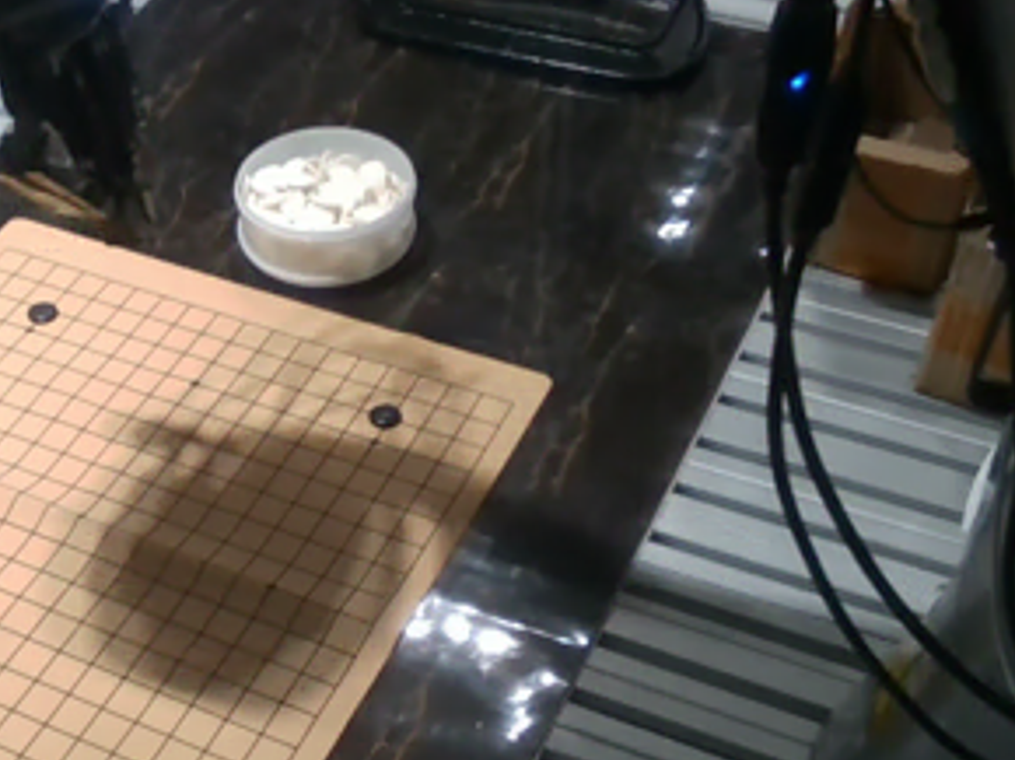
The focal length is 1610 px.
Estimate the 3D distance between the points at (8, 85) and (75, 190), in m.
0.06
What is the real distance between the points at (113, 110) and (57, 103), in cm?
4.4
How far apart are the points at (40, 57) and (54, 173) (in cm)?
5.3
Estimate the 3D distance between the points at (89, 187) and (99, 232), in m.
0.04
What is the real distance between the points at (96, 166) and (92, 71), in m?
0.04
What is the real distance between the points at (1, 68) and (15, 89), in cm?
1.2
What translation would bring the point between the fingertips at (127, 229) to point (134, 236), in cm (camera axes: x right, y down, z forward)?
0.5, 0.6, -1.4
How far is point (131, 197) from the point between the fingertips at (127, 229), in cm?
1.8
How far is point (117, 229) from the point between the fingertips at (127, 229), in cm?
2.3
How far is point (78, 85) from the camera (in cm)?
75.8
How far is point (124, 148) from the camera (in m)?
0.82
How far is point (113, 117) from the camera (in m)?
0.80
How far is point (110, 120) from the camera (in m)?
0.80
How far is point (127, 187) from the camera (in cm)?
83.2
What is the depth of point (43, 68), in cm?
74.5
